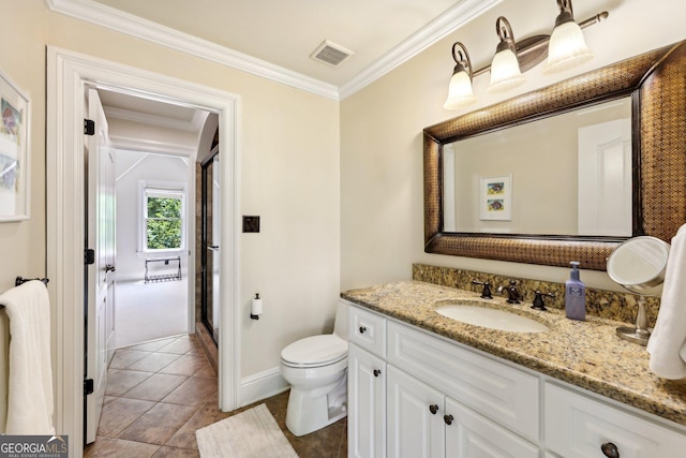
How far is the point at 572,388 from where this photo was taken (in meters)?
0.70

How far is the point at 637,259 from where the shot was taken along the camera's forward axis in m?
0.90

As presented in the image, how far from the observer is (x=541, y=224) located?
128cm

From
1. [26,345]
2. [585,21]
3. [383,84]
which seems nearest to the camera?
[26,345]

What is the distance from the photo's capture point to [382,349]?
1.24 meters

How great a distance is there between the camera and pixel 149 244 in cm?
643

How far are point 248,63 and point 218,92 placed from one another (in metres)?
0.32

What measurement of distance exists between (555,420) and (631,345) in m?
0.34

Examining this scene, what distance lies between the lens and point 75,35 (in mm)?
1528

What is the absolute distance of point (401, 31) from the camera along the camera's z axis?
1.75m

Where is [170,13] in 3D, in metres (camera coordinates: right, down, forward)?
(-0.95, -1.20, 1.60)

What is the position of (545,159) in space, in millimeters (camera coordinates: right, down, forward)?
(890, -307, 1271)

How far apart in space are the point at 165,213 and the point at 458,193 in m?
6.86

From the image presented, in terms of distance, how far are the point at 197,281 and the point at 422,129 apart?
2969 millimetres

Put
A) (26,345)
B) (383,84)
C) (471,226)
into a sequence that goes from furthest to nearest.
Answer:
(383,84)
(471,226)
(26,345)

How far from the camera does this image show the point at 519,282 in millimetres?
1336

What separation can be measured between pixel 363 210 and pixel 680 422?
187 cm

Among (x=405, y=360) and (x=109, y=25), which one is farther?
(x=109, y=25)

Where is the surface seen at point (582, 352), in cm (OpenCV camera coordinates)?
(65, 34, 79)

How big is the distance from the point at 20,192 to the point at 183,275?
6.32 metres

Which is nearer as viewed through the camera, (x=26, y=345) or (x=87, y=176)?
(x=26, y=345)

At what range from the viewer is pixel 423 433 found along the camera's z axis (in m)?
1.05

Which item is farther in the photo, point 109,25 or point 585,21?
point 109,25
